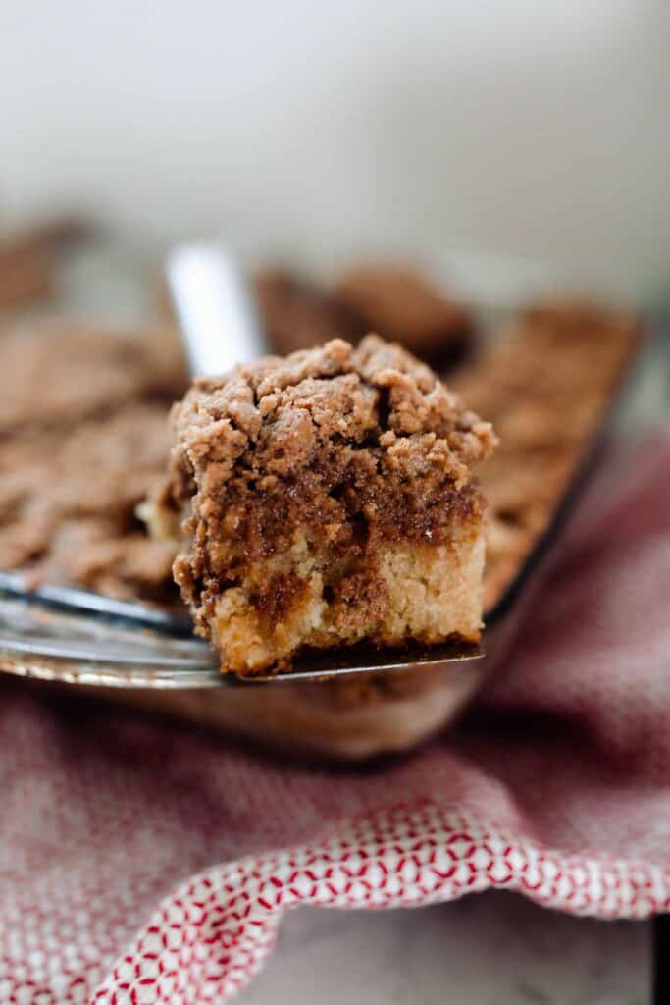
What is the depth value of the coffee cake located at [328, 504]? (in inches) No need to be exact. 12 in
